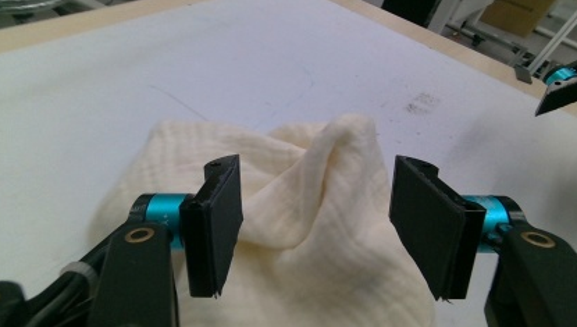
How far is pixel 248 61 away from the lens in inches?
12.47

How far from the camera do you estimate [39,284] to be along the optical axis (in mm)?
141

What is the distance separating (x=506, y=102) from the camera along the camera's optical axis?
14.08 inches

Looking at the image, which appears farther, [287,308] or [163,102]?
[163,102]

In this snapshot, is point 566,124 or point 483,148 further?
point 566,124

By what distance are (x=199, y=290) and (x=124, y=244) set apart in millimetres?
22

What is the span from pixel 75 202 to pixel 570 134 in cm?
46.8

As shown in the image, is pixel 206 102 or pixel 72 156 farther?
pixel 206 102

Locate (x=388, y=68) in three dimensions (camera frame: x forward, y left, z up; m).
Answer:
(0.357, -0.119, 0.112)

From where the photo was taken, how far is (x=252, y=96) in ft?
0.90

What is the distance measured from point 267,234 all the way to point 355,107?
7.41 inches

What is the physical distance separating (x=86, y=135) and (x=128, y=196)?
0.07 m

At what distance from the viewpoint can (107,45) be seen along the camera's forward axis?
11.38 inches

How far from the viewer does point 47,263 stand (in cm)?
14.8

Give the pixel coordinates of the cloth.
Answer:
(320,206)

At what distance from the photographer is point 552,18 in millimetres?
2080

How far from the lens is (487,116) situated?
0.33m

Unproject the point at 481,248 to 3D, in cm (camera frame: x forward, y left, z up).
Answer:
(7.4, -4.8, -2.1)
